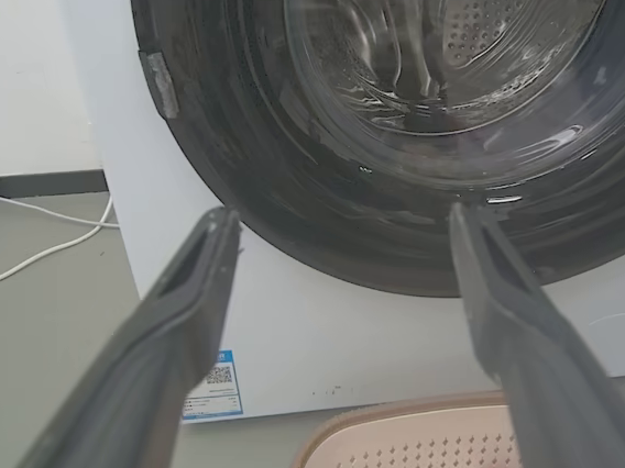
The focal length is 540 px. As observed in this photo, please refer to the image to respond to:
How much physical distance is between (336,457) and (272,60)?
1.168ft

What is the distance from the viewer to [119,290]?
3.016 ft

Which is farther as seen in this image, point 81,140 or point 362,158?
point 81,140

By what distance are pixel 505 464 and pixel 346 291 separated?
0.775 ft

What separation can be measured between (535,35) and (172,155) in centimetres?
32.1

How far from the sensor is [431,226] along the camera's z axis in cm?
46.7

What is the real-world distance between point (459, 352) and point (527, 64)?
32.6 centimetres

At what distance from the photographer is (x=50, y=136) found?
1.114 m

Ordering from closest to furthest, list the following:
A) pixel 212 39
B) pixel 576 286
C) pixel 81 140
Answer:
pixel 212 39 → pixel 576 286 → pixel 81 140

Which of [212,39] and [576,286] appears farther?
[576,286]

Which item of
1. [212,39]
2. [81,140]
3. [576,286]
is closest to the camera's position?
[212,39]

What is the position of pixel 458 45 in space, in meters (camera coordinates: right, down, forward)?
(0.124, -0.161, 0.439)

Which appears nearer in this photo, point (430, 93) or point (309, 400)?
point (430, 93)

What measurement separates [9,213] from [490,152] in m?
1.017

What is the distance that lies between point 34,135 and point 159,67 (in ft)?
2.875

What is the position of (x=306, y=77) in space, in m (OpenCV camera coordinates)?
(-0.005, -0.121, 0.409)

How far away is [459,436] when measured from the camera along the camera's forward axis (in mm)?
524

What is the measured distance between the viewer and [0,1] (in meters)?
0.942

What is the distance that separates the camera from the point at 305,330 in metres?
0.575

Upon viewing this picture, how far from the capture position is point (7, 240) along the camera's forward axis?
106.2cm

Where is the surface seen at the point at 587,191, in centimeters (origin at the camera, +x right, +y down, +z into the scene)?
(23.8, -3.7, 45.0)

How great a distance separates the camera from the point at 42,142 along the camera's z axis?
111.8 cm

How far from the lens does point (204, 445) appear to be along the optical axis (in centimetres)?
67.4
